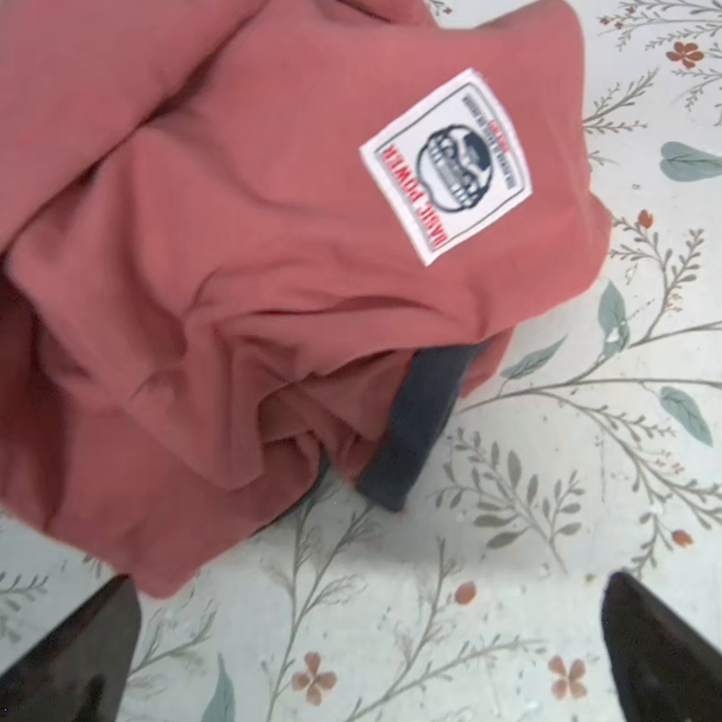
Question: Relative to the hand, does the big bright red garment at 181,302 fall on the left or right?
Answer: left

Question: If the gripper moves 180 mm in the direction it points, is it still short of the big bright red garment at 181,302, or not?
Answer: no

Question: Where along the depth axis is the white label, counting from the camera, in millimetres? Leave out the unit.
Answer: 135

Question: Gripper needs to face the white label. What's the shift across and up/down, in millimetres? Leave out the unit. Use signs: + is left and down.
Answer: (-24, -69)

